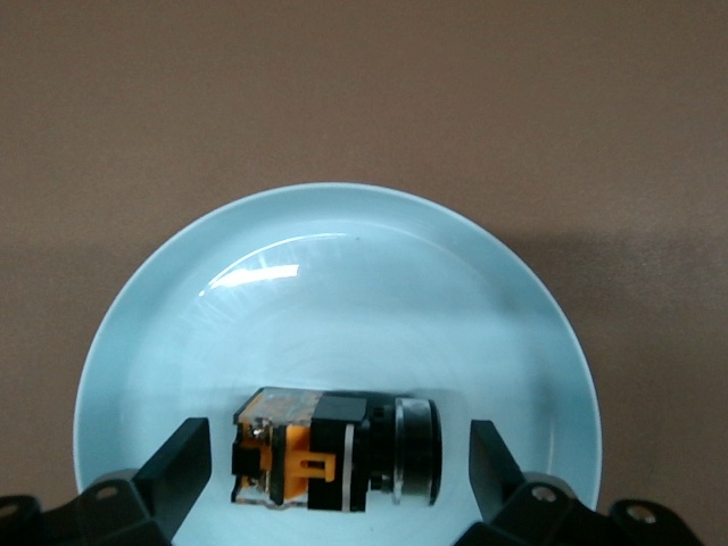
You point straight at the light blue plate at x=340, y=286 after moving 0.0 inches right and 2.3 inches up.
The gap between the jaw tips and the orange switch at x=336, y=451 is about 1.1 inches.
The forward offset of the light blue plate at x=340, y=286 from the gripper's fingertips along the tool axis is 0.3 inches.
